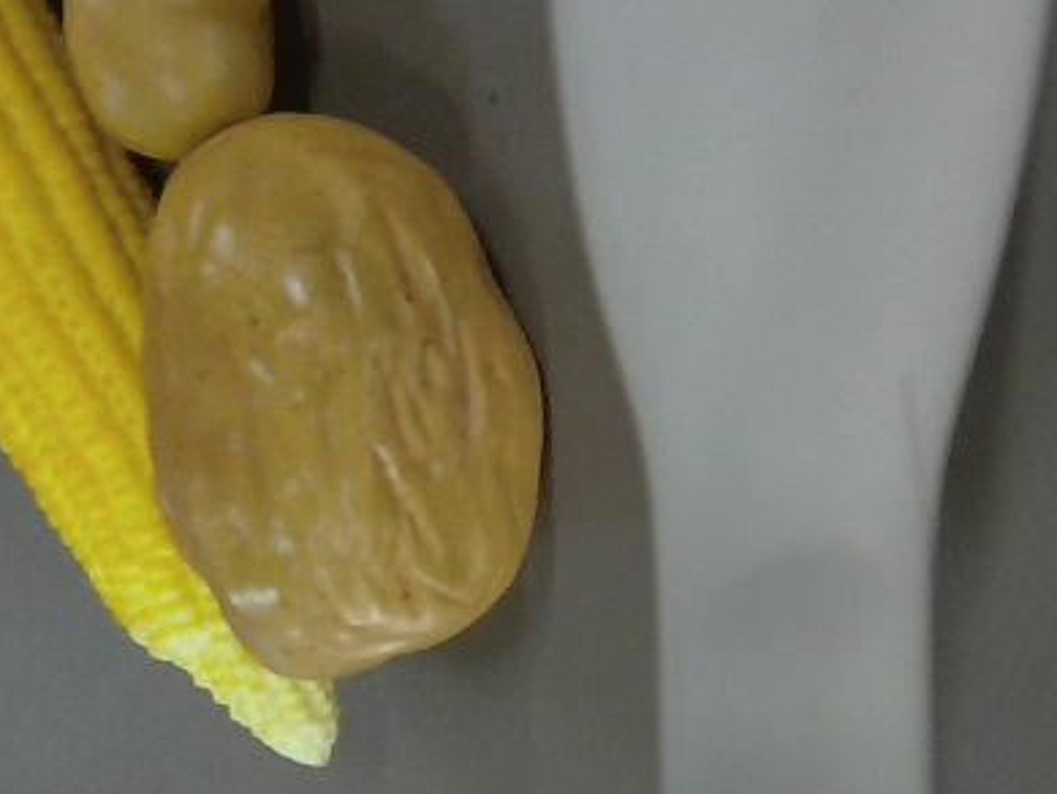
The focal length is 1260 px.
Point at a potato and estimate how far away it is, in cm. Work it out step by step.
Position in the image: (343, 379)
Edges: (244, 123), (419, 649)
Apparent size = √((419 − 244)² + (649 − 123)²) = 554 px
Actual size ≈ 8.8 cm
Distance = focal length × actual size / apparent size = 1260 × 8.8 / 554 = 20.0 cm
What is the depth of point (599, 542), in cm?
23.5
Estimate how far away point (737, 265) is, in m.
0.142
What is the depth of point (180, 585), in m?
0.228
